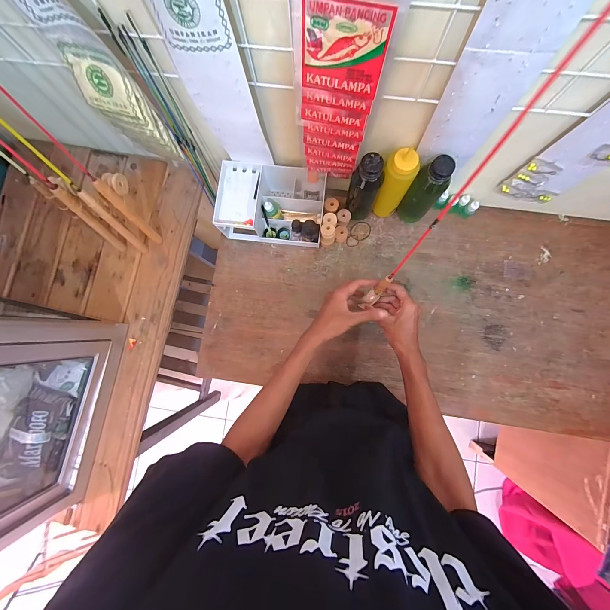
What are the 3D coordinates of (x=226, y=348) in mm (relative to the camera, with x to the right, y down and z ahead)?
(-185, 102, 666)

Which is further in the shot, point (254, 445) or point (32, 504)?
point (32, 504)

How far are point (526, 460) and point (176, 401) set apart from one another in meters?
1.437

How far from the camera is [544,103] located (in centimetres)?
38.8

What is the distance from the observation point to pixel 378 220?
683mm

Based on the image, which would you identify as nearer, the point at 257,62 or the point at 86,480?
the point at 257,62

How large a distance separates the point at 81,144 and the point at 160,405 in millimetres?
1114

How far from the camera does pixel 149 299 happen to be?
60.5 centimetres

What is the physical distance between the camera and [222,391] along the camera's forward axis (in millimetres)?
1163

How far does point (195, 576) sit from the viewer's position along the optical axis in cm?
20.9

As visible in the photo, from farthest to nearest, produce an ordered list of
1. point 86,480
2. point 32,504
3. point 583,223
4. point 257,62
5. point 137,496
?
point 583,223 > point 86,480 > point 32,504 > point 257,62 > point 137,496

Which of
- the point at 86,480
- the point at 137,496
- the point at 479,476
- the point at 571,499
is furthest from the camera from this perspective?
the point at 479,476

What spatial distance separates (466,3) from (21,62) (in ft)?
2.112

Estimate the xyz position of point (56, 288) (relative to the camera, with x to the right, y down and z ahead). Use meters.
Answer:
(-0.545, -0.036, 0.618)

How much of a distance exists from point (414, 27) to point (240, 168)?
15.74 inches

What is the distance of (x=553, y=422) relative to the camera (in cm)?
62.0

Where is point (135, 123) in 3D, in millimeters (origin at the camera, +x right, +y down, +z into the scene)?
(-279, -298, 463)

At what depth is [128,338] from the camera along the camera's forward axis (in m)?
0.593

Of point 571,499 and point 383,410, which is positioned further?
point 571,499

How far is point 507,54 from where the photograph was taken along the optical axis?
319mm

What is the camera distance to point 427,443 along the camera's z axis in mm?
421

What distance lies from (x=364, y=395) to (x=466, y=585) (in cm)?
32.0

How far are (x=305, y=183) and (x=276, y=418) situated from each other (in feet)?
1.506
